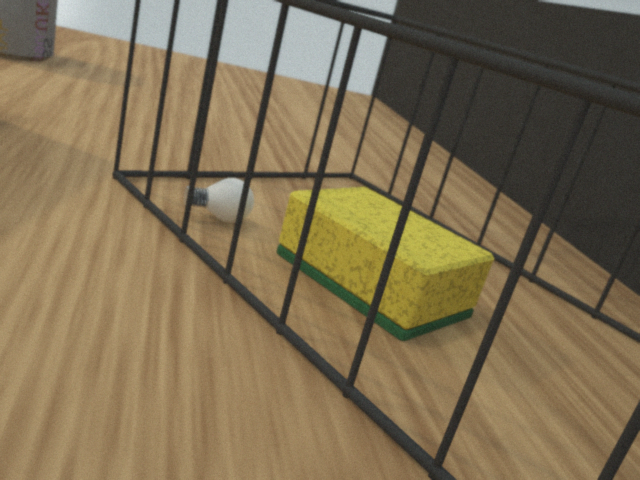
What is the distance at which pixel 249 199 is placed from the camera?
0.362 m

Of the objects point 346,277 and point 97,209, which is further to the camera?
point 97,209

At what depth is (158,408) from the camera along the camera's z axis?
0.207 metres

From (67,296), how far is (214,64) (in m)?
0.126

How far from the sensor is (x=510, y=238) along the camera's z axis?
0.483 m

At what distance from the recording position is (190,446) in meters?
0.195

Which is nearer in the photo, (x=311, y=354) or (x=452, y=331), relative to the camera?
(x=311, y=354)

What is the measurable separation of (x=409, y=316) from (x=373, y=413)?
68 mm

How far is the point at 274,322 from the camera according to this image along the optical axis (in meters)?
0.269

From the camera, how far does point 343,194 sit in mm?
349

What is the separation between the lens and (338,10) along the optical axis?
22.7 centimetres

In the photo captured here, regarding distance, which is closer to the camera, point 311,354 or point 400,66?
point 311,354

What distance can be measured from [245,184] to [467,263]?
113mm

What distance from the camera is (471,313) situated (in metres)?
0.328

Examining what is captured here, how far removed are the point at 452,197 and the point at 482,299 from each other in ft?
0.685

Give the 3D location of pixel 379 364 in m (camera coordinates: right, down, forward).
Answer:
(0.026, 0.054, 0.267)

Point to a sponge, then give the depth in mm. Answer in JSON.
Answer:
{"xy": [357, 251], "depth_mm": 302}

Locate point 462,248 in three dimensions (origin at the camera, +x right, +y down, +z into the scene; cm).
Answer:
(7.2, 0.4, 31.5)
